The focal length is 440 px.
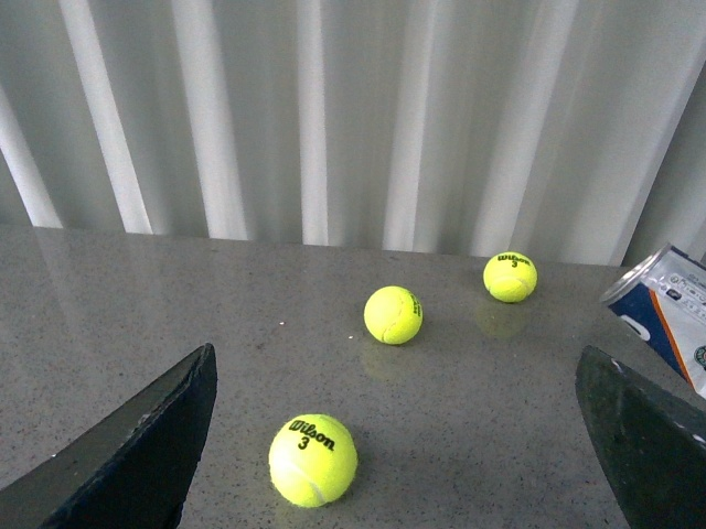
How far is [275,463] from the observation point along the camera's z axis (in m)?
0.323

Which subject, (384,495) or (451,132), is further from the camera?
(451,132)

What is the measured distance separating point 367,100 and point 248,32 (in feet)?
0.581

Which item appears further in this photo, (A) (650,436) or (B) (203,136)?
(B) (203,136)

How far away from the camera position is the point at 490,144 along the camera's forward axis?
2.069ft

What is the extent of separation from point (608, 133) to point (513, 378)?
1.256 feet

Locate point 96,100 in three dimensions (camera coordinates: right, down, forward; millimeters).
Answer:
(-352, -234, 600)

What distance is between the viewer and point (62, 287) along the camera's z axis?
1.900ft

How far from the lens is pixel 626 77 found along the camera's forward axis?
1.864 feet

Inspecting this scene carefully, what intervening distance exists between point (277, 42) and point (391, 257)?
34.4cm

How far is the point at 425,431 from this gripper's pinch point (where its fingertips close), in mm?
339

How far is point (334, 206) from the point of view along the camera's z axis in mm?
679

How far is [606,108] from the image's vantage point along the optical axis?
23.39 inches

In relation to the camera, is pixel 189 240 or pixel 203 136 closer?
pixel 203 136

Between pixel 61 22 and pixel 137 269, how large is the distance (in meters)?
0.333

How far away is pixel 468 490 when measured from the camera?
36.0cm

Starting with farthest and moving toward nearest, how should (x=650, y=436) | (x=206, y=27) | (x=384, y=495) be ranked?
(x=206, y=27), (x=384, y=495), (x=650, y=436)

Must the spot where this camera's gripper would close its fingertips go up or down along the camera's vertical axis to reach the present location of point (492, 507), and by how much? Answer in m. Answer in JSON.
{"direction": "down", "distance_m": 0.168}

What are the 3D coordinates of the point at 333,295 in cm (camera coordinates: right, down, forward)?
(-2.5, 3.4, 59.5)

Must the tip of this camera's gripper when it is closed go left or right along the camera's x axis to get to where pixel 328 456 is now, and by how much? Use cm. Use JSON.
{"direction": "left", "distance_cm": 2.7}

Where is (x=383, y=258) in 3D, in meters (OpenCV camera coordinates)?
(0.048, -0.020, 0.693)

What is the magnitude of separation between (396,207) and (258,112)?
245 millimetres

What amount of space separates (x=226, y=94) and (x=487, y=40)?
1.143ft

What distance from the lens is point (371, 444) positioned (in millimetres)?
395

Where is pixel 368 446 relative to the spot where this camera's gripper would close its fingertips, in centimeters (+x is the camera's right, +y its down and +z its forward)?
(0.6, 13.6, 29.1)

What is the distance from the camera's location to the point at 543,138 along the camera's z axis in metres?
0.604

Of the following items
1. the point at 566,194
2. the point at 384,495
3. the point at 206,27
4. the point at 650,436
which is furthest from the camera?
the point at 566,194
